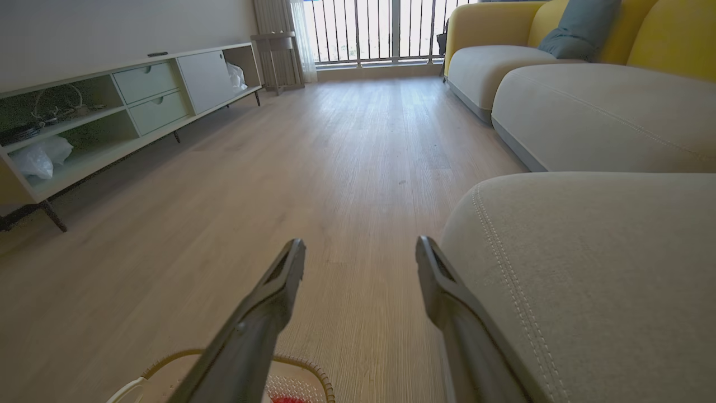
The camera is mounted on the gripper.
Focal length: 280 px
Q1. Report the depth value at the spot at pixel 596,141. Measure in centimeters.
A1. 68.9 cm.

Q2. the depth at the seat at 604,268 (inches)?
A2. Roughly 9.3 in.

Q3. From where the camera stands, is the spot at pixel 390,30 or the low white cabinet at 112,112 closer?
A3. The low white cabinet at 112,112, I think.

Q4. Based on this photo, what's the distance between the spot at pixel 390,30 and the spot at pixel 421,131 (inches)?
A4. That's roughly 89.2 in.

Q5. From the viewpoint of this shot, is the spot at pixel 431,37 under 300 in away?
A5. yes

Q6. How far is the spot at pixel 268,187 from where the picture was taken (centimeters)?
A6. I'd estimate 118.2 cm.

